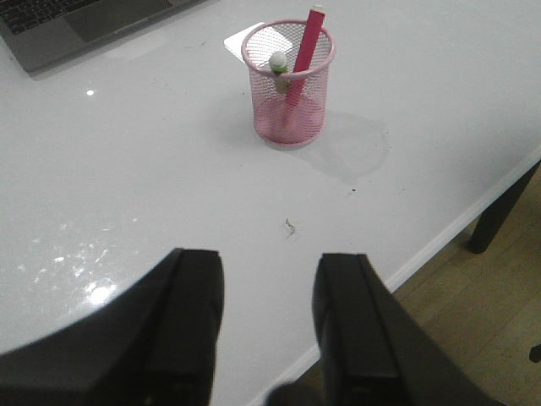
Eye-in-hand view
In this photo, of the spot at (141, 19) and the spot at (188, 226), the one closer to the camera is the spot at (188, 226).
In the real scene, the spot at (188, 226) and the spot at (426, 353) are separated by 0.336 m, point to point.
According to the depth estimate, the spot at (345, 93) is 0.495 m from the camera.
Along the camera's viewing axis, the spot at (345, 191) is 0.411 m out.
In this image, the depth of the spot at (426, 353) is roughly 0.078 m.
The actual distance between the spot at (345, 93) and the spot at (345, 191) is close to 0.144 m.
